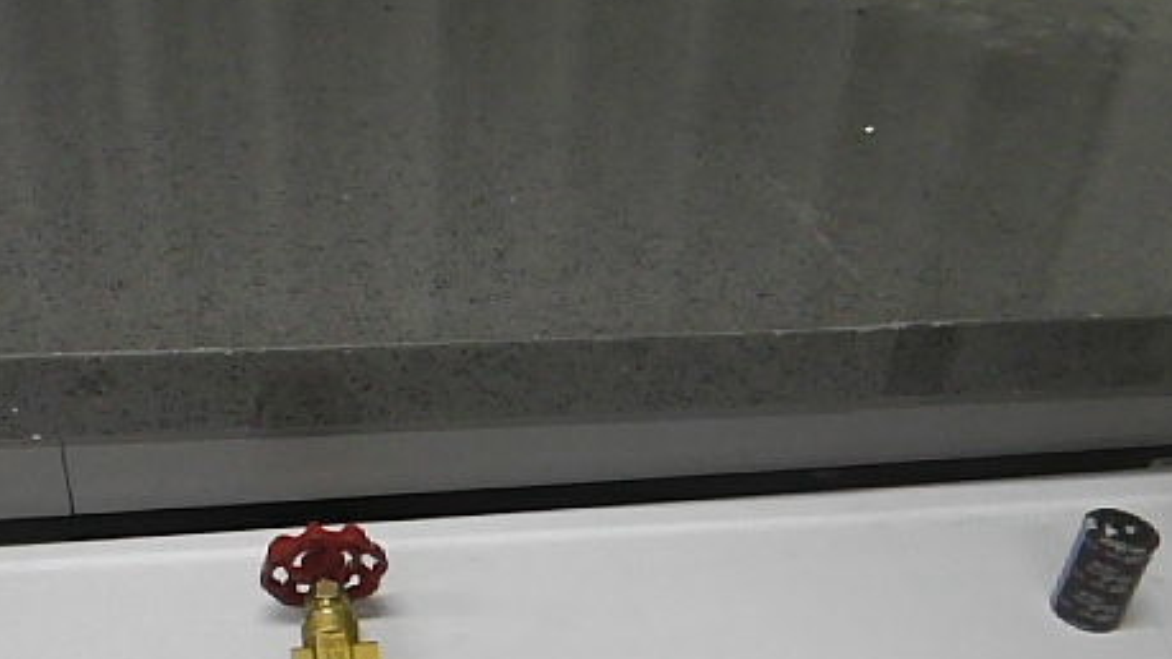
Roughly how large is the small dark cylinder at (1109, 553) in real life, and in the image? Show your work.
Actual span ~ 5.2 cm
Endpoints: (1075, 626), (1129, 513)
Apparent span = sqrt((1129 - 1075)**2 + (626 - 513)**2) = 125 px
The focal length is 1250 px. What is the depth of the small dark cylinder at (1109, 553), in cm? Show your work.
Depth = focal length * actual span / apparent span = 1250 * 5.2 / 125 = 52.0 cm
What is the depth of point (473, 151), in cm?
69.8
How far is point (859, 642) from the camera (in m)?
0.525
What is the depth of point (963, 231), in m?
0.631
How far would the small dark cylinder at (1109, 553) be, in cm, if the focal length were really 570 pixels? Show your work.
Depth = focal length * actual span / apparent span = 570 * 5.2 / 125 = 23.7 cm
